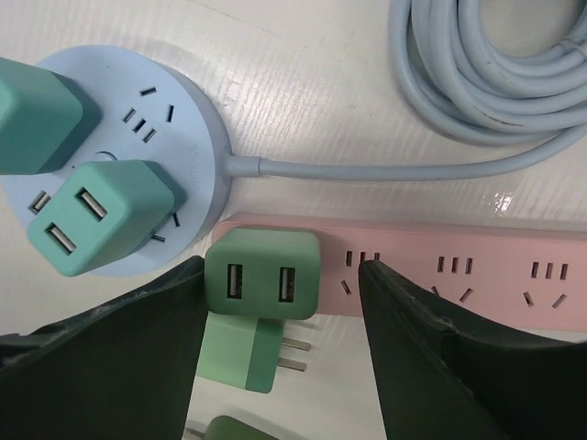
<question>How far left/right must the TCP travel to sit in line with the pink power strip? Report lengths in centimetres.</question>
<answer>The left-right offset of the pink power strip with respect to the end effector is 10.7 cm right.</answer>
